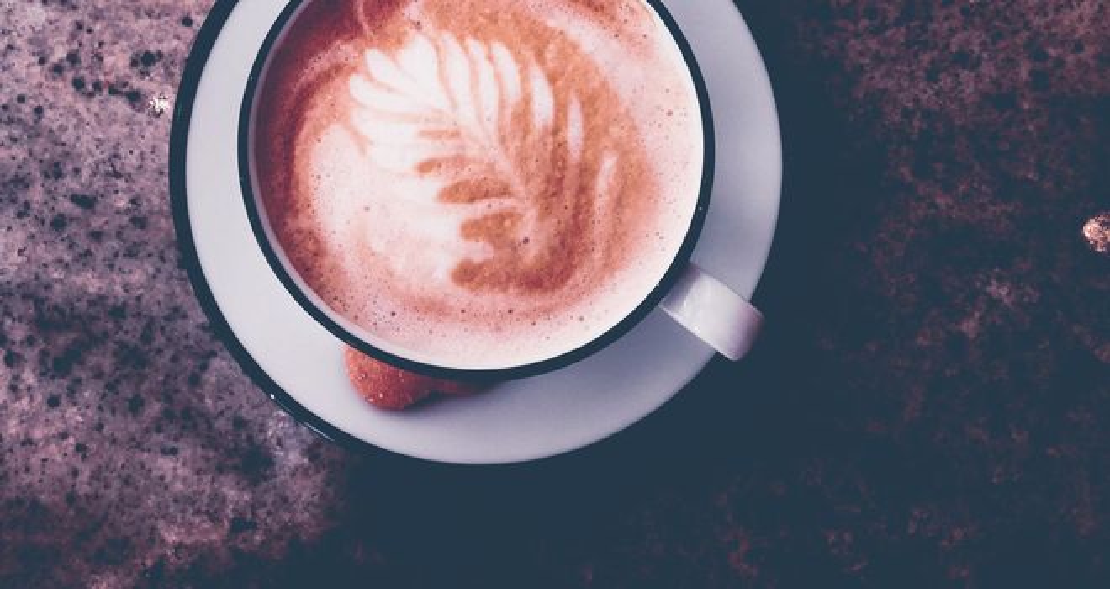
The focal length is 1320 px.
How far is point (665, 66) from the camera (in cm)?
27.4
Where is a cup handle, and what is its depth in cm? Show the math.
Position in the image: (713, 313)
Edge pixels: (675, 283), (754, 344)
Span in the image = √((754 - 675)² + (344 - 283)²) = 100 px
True span ≈ 2.0 cm
Depth = focal length · true span / span in the image = 1320 · 2.0 / 100 = 26.4 cm
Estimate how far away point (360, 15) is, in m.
0.276
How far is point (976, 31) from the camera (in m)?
0.326
